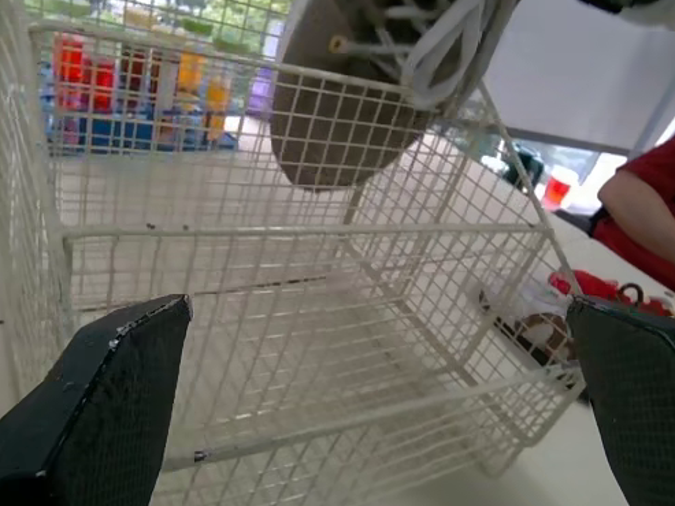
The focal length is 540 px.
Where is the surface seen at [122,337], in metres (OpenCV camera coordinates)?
(-0.029, 0.011, 0.071)

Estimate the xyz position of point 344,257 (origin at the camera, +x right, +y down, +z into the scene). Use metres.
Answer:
(0.006, 0.004, 0.439)

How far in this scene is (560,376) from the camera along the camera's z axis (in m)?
0.276

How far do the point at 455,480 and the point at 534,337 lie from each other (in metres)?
0.173

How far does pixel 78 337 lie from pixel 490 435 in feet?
0.945

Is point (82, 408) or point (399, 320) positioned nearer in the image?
point (82, 408)

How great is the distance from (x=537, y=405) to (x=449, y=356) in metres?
0.090

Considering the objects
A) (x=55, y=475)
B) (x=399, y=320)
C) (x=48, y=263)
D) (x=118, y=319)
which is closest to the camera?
(x=55, y=475)

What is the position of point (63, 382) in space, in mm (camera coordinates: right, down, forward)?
(-33, 16, 64)

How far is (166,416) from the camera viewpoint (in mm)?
88

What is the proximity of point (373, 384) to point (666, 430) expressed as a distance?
0.931 ft

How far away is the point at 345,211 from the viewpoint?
437 mm

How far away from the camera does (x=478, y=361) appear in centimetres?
40.5

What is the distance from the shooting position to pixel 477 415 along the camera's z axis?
315 mm

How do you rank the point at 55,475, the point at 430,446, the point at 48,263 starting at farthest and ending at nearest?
the point at 430,446
the point at 48,263
the point at 55,475

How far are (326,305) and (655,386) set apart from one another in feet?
1.095

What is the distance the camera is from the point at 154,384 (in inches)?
3.20

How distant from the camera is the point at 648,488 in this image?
75mm

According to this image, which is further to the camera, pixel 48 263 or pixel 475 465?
pixel 475 465

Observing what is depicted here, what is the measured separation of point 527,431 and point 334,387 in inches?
4.55

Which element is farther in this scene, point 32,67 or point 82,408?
point 32,67

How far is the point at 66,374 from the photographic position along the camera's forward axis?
65 millimetres

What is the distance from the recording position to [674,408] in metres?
0.070
